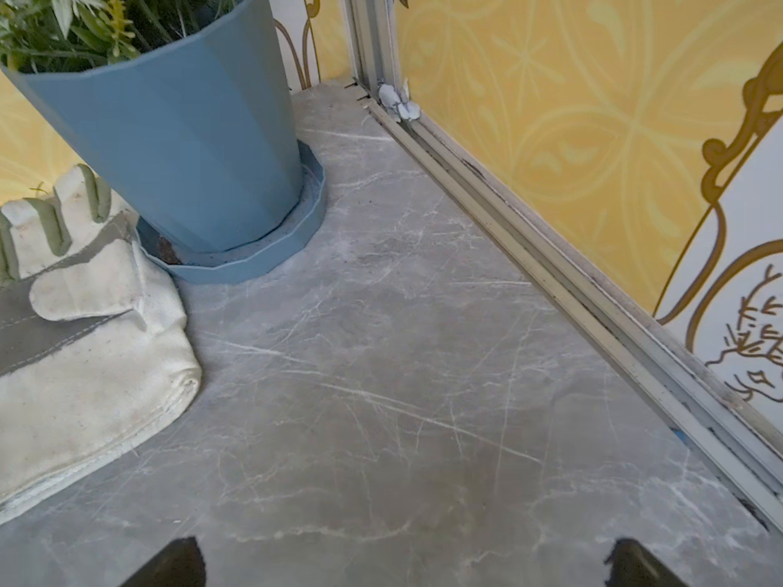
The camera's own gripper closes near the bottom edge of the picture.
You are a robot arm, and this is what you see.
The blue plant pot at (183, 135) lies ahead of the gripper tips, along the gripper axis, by 16.9 centimeters.
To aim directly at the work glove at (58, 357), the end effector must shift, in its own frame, down.
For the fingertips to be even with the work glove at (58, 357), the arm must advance 16.0 centimeters.
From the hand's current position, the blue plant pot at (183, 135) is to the left.
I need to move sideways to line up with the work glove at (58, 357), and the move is 21.0 centimeters to the left.
